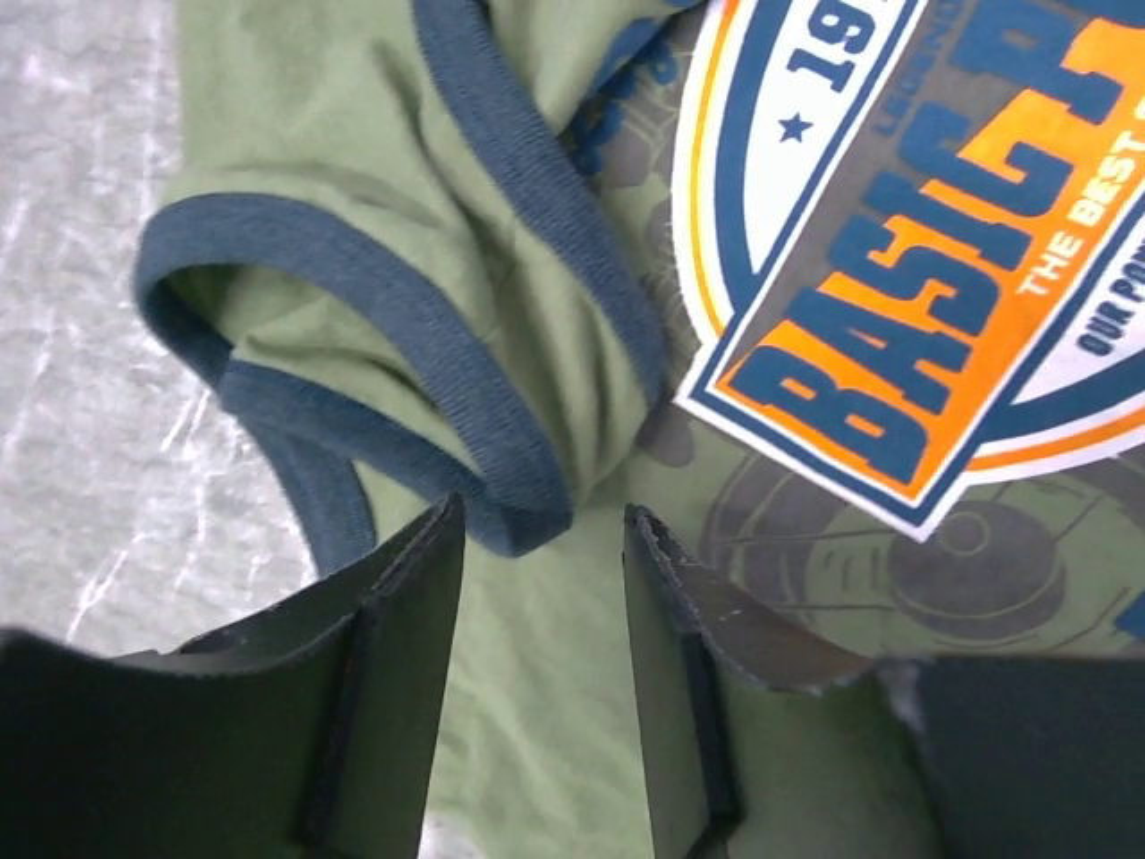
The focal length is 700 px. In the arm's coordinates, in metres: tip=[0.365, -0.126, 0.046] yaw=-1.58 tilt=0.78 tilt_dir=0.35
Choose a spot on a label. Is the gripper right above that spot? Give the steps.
Label: pixel (907, 178)
Where the gripper would land: (548, 512)
Gap right in the image ≈ 0.069 m
Gap up in the image ≈ 0.071 m
Image right, in the arm's axes = (cos(yaw), sin(yaw)) = (cos(-1.58), sin(-1.58)) = (-0.009, -1.000)
Image up, in the arm's axes = (-sin(yaw), cos(yaw)) = (1.000, -0.009)
Move = gap right * image right + gap up * image up = 0.069 * (-0.009, -1.000) + 0.071 * (1.000, -0.009) = (0.070, -0.070) m
Goal = tip + move = (0.365, -0.126) + (0.070, -0.070) = (0.435, -0.196) m
Distance to move = sqrt(0.070^2 + (-0.070)^2) = 0.099 m
Lined up (within 0.02 m)? 0.099 >= 0.02, so no
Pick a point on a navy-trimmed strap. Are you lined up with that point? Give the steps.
Navy-trimmed strap: pixel (312, 430)
Where the gripper would land: (548, 512)
Gap right in the image ≈ -0.071 m
Gap up in the image ≈ 0.012 m
Image right, in the arm's axes = (cos(yaw), sin(yaw)) = (cos(-1.58), sin(-1.58)) = (-0.009, -1.000)
Image up, in the arm's axes = (-sin(yaw), cos(yaw)) = (1.000, -0.009)
Move = gap right * image right + gap up * image up = -0.071 * (-0.009, -1.000) + 0.012 * (1.000, -0.009) = (0.013, 0.071) m
Goal = tip + move = (0.365, -0.126) + (0.013, 0.071) = (0.378, -0.055) m
Distance to move = sqrt(0.013^2 + 0.071^2) = 0.072 m
Lined up (within 0.02 m)? 0.072 >= 0.02, so no
